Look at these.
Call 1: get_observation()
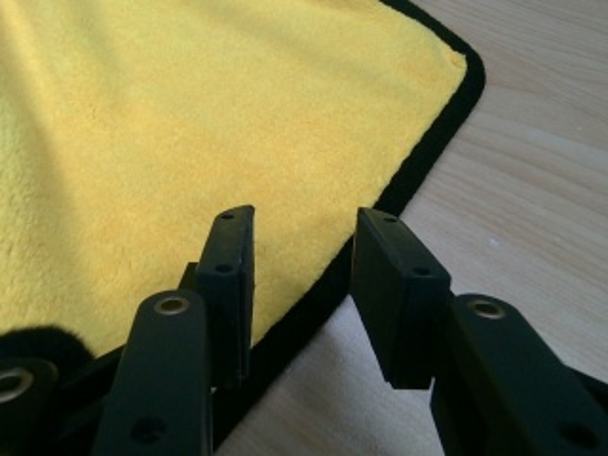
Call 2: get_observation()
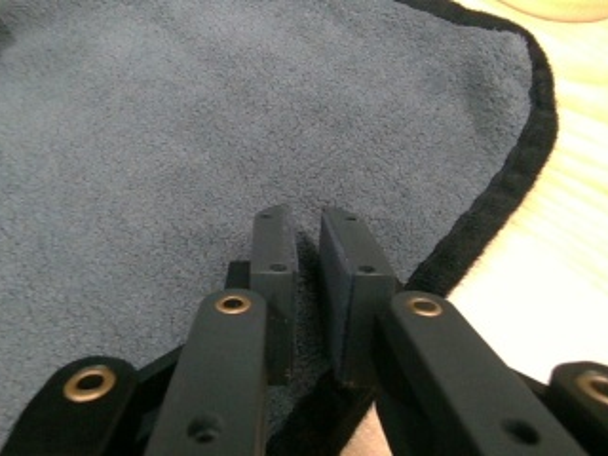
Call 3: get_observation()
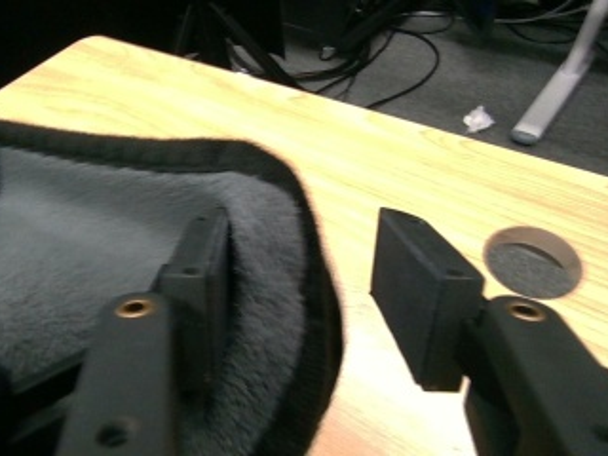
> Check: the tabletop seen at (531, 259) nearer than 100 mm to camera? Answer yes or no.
no
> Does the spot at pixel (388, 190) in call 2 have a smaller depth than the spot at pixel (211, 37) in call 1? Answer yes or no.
yes
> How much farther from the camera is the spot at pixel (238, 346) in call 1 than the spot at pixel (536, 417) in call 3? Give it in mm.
27
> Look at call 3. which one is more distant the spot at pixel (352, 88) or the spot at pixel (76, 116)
spot at pixel (352, 88)
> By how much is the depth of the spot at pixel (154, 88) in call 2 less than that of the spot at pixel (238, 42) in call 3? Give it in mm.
1186
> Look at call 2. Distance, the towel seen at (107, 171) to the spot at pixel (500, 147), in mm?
111
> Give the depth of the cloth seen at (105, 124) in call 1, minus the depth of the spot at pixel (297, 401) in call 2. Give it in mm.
74
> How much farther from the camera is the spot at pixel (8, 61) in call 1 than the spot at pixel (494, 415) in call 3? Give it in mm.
101
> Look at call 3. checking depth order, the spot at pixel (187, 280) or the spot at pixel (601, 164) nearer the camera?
spot at pixel (187, 280)
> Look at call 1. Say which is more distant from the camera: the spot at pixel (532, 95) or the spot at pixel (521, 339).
spot at pixel (532, 95)
